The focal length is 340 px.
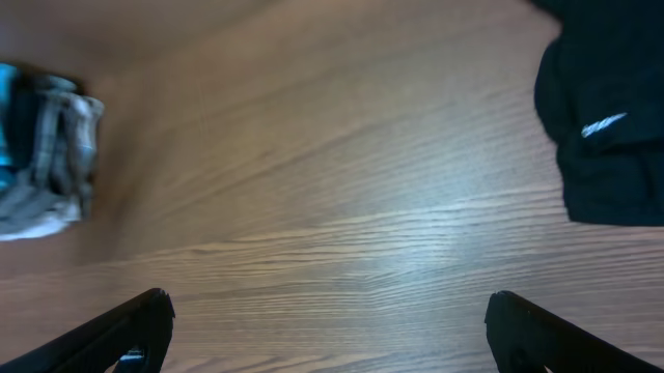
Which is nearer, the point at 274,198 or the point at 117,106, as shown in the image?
the point at 274,198

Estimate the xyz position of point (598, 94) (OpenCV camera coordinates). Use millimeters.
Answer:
(270, -91, 334)

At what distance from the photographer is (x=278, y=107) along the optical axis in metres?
0.506

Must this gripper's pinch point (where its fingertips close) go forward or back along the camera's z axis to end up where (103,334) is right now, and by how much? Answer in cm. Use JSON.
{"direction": "back", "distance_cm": 2.8}

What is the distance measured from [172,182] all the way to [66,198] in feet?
0.729

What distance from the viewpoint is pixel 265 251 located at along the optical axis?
1.561 ft

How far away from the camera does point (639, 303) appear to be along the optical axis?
0.316 m

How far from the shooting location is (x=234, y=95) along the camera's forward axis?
21.35 inches

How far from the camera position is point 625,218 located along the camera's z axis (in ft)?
1.065

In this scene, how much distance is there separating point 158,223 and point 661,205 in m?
0.648

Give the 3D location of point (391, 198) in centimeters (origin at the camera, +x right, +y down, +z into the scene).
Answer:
(7.8, 1.7, 42.0)

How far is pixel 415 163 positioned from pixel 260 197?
0.736 ft

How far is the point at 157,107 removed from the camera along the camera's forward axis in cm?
60.8

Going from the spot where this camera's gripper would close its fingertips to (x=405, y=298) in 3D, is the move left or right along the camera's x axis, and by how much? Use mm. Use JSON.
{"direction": "right", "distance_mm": 90}

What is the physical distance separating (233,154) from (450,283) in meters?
0.357

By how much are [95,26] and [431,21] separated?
20.69 inches

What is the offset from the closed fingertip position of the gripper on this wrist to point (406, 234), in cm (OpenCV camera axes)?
(9.3, 2.5, 31.1)

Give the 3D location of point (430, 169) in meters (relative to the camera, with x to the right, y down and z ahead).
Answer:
(0.122, -0.019, 0.408)

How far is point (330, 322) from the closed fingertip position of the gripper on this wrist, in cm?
35.8

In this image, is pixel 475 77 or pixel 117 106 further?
pixel 117 106

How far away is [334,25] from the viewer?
0.492 m

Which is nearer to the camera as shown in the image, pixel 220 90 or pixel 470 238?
pixel 470 238

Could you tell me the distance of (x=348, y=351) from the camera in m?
0.410

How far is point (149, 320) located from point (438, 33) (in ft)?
1.492

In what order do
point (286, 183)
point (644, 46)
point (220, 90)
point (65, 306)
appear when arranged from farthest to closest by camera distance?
point (65, 306), point (220, 90), point (286, 183), point (644, 46)

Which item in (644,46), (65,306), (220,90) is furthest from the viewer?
(65,306)

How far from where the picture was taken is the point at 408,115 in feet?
1.406
